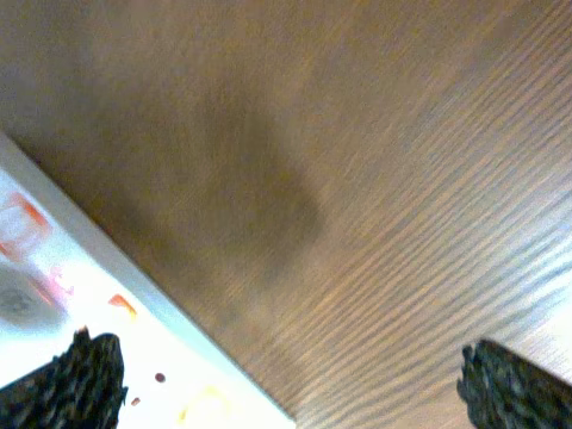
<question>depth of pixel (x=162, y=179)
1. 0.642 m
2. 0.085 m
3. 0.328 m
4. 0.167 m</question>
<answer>4</answer>
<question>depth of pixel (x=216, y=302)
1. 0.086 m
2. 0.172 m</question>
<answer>2</answer>
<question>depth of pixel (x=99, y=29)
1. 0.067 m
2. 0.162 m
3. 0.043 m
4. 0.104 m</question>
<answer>2</answer>
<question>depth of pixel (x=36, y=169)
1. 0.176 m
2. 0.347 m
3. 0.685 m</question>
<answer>1</answer>
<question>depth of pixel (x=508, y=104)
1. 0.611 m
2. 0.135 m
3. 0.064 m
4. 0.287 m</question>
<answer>2</answer>
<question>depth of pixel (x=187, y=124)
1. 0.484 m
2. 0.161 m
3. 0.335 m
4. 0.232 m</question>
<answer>2</answer>
